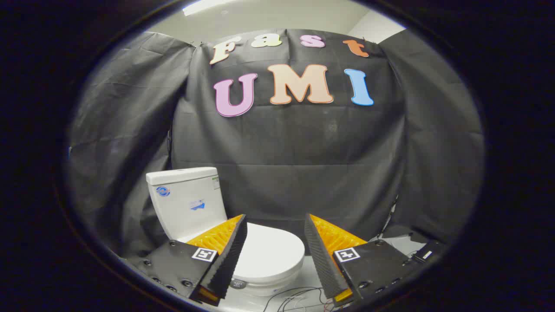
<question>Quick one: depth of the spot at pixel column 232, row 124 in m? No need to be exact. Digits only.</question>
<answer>0.78</answer>
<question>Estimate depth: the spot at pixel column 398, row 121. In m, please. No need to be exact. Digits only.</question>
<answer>0.62</answer>
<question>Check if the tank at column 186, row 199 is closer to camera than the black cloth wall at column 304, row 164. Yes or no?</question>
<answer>yes</answer>
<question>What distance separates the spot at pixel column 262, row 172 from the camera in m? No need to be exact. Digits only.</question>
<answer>0.79</answer>
